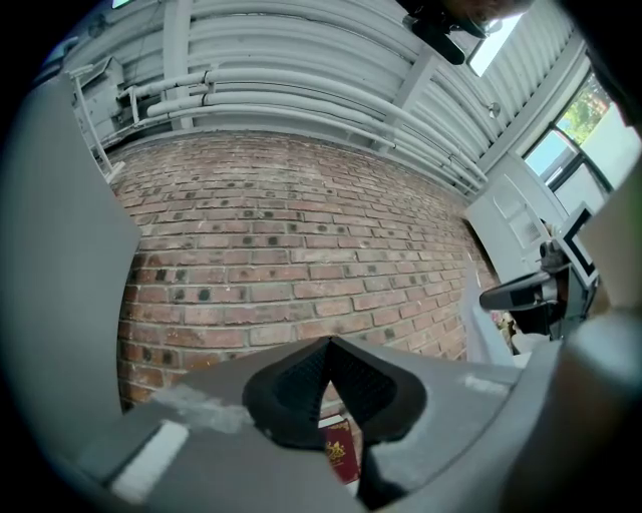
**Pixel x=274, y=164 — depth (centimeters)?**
The camera is 69.4 cm from pixel x=274, y=164.

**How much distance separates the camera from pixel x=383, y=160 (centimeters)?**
117.8 cm, roughly.

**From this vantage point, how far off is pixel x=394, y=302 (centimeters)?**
I'd say 50.7 cm.

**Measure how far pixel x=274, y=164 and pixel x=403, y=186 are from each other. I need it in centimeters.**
About 92.1 cm.

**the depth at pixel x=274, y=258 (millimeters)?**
I'd say 459 mm.

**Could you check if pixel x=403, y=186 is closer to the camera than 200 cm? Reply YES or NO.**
YES

